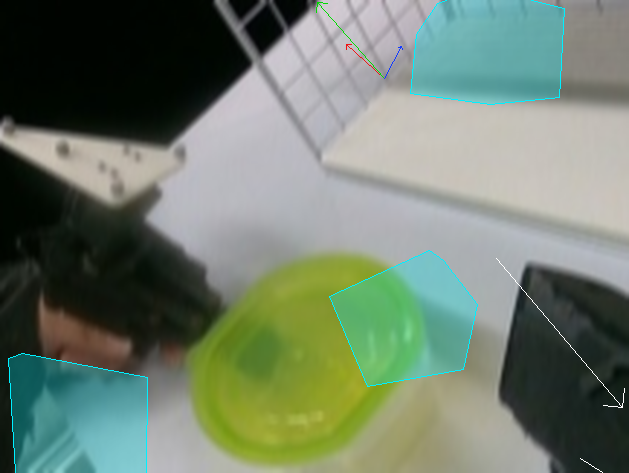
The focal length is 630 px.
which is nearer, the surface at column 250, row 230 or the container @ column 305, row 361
container @ column 305, row 361
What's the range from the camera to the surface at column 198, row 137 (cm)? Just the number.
60.3
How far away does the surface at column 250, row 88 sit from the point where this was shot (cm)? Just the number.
62.1
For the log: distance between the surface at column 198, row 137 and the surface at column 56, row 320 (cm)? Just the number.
30.1
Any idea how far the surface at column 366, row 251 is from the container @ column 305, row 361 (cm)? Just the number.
13.5
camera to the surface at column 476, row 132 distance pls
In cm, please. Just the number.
39.1
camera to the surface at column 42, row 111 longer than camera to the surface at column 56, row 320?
yes
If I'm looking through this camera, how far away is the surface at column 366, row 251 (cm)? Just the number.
38.5
